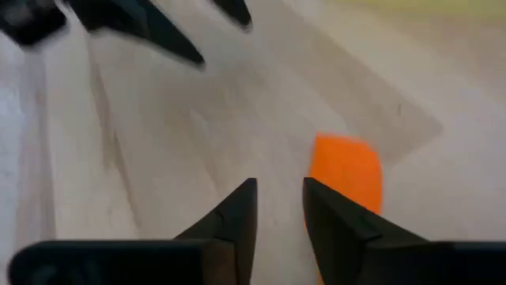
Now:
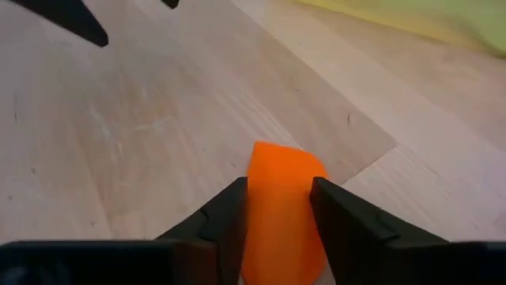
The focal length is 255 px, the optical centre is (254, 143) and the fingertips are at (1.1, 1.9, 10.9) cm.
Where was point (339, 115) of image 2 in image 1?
[391, 107]
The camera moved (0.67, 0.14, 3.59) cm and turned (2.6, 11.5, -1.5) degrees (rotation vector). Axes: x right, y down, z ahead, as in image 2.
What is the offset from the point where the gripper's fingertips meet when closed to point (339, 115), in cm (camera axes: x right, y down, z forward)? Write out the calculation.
Same point in image 1: (391, 107)
Lens distortion: small
Corrected for the turn = (391, 107) rotated by (-2.6, -11.5, 1.5) degrees = (331, 124)
Parallax in y = 124 - 115 = 9 px, too small to triangulate
Estimated depth: about 13.3 cm
Right of the camera = (x - centre x) * depth / focal length = (339 - 254) * 13.3 / 255 = 4.4 cm
Down from the camera = (y - centre y) * depth / focal length = (115 - 143) * 13.3 / 255 = -1.5 cm
From the fingertips = (right, down, depth) - fingertips = (4.4, -1.5, 13.3) - (1.1, 1.9, 10.9) = (3.3, -3.4, 2.4) cm
Would closing now pinch that exact spot? no
